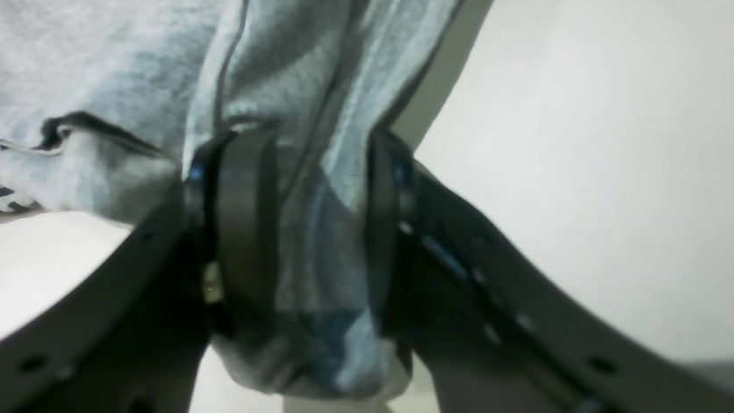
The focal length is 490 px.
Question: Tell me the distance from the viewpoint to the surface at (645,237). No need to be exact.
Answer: about 89mm

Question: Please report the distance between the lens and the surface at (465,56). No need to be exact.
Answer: about 104mm

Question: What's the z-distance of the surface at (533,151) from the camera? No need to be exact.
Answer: about 98mm

